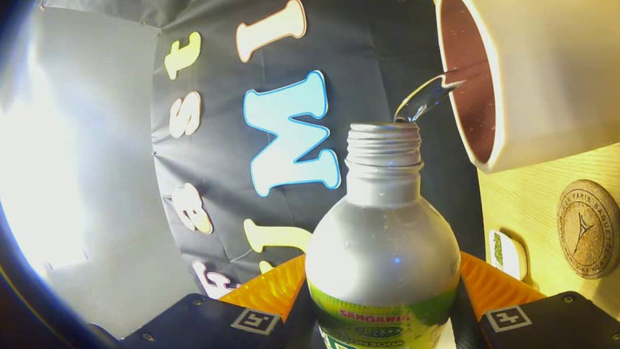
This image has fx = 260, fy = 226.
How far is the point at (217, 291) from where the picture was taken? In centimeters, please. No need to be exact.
107 centimetres
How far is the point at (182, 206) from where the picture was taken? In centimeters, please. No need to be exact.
104 centimetres
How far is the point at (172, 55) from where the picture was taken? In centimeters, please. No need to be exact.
99 centimetres
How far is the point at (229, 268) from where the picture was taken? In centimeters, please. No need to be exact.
97 centimetres
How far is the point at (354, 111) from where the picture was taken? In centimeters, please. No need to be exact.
63 centimetres
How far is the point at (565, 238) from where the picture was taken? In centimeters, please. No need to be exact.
13 centimetres
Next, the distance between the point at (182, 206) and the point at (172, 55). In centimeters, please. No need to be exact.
75 centimetres
